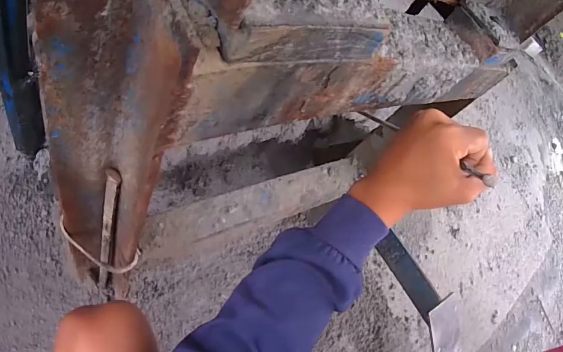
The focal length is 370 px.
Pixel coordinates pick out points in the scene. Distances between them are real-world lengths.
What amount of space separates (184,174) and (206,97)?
1.967ft

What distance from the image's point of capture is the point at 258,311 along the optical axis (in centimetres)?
27.5

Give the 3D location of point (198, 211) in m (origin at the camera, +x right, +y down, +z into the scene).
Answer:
(-0.106, 0.045, 0.462)

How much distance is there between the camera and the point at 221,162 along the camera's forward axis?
31.78 inches

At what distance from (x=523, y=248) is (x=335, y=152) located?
106.2 centimetres

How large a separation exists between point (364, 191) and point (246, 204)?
0.220 meters

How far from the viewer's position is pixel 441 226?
3.394ft

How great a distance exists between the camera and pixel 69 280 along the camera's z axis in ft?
1.811

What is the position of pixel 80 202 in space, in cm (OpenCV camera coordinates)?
(-19.1, 2.0, 31.3)

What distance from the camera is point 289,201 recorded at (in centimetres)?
53.2

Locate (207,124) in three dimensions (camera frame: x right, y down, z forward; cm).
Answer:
(-4.1, -2.9, 20.0)

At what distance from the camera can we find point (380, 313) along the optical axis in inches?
30.84

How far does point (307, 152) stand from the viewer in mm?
760

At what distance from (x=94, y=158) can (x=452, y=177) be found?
0.941 ft

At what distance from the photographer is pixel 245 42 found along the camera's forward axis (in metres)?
0.150

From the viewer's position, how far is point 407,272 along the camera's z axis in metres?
0.737
